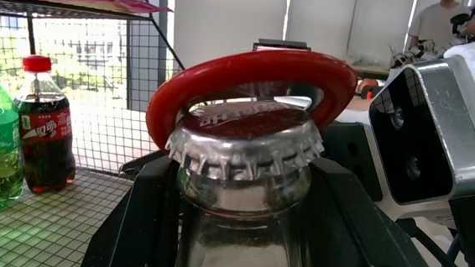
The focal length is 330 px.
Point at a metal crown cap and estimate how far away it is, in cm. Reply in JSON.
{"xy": [259, 139], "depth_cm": 6.9}
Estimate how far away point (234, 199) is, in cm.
7.4
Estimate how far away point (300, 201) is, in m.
0.081
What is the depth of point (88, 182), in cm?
42.7
